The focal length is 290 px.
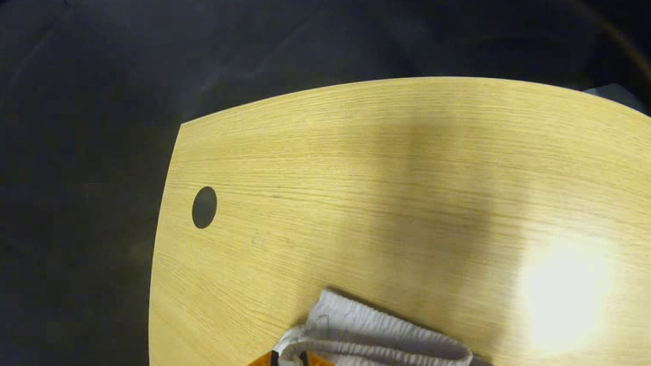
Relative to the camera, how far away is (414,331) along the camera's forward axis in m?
0.14

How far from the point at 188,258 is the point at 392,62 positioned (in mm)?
570

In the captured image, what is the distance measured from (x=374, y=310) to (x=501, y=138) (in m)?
0.16

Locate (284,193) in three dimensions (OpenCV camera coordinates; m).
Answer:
(-0.035, 0.010, 0.241)

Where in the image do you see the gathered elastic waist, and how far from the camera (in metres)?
[396, 357], 0.126 metres

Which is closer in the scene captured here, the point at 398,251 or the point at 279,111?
the point at 398,251

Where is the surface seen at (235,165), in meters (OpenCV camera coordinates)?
(-0.096, -0.024, 0.291)

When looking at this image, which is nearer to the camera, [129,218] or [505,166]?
[505,166]

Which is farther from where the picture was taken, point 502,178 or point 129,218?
point 129,218

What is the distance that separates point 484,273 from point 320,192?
13.9cm

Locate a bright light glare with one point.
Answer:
(564,287)

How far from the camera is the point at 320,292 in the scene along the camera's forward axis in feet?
0.64

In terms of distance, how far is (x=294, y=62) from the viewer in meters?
0.45

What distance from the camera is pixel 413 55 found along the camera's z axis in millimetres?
561

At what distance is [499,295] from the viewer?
0.13m

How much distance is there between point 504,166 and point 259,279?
0.727 ft

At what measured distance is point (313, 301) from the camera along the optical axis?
194 mm

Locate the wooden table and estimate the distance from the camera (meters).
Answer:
[421,179], 0.182 meters

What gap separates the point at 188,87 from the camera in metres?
0.37

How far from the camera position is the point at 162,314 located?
0.986 ft
